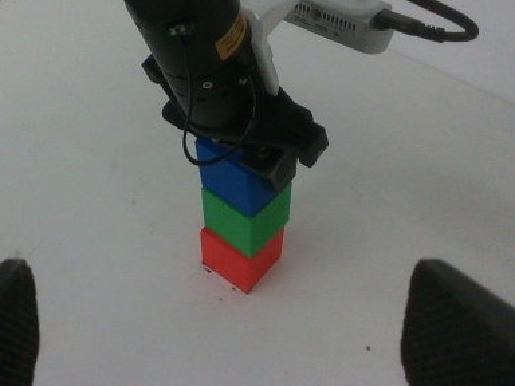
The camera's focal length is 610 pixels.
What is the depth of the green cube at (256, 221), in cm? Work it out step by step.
Actual size ≈ 6.5 cm
Edges: (206, 223), (288, 221)
Size in pixels = √((288 − 206)² + (223 − 221)²) = 82 px
Depth = focal length × actual size / size in pixels = 610 × 6.5 / 82 = 48.4 cm
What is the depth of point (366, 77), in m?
0.698
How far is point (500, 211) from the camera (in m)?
0.570
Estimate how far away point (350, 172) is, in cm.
60.7
